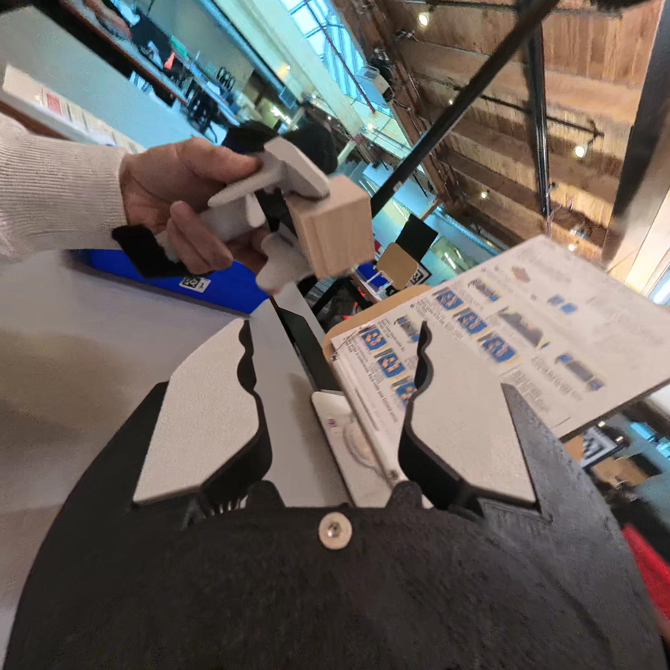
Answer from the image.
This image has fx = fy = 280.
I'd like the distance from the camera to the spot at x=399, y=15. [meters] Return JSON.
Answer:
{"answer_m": 3.960}
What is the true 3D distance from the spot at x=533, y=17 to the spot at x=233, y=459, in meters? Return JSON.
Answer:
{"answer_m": 1.198}
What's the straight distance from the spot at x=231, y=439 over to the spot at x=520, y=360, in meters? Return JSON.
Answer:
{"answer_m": 0.433}
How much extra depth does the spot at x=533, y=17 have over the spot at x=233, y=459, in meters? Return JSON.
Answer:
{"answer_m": 0.658}
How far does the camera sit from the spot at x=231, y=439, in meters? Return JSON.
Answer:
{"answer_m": 0.070}
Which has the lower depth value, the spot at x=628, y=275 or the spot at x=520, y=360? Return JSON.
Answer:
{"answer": "spot at x=520, y=360"}
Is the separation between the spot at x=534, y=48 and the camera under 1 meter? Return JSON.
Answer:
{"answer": false}
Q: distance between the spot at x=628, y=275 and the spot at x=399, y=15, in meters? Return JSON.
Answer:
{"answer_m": 4.720}
